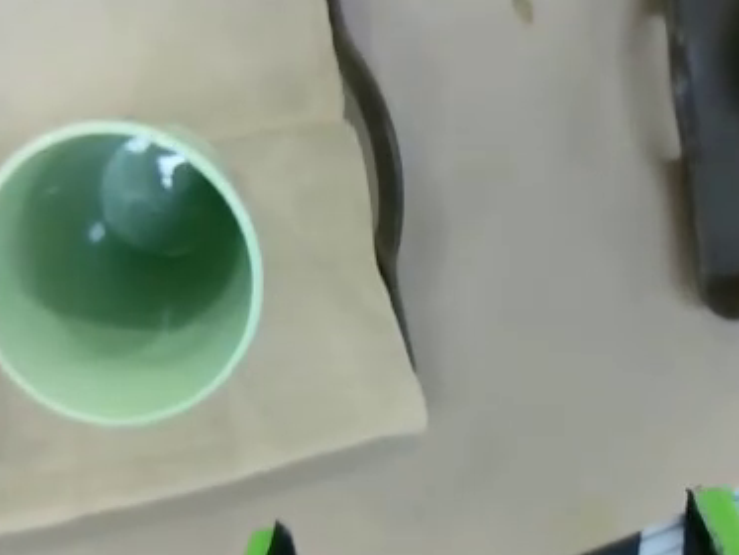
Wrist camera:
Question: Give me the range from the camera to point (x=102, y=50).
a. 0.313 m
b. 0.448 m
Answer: a.

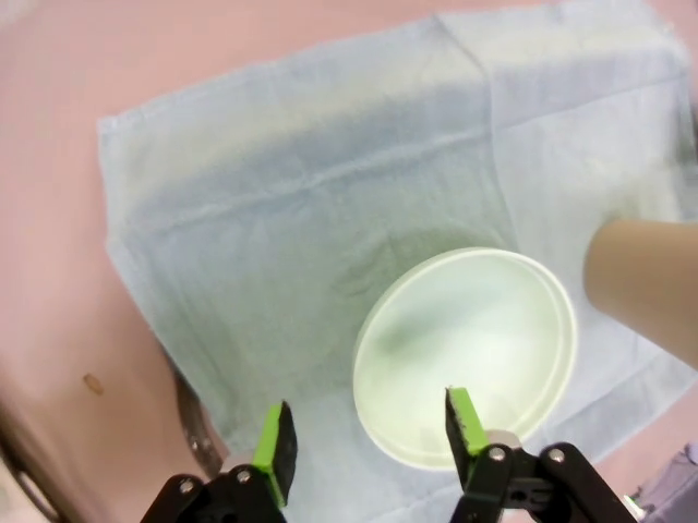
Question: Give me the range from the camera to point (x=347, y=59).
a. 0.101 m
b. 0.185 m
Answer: b.

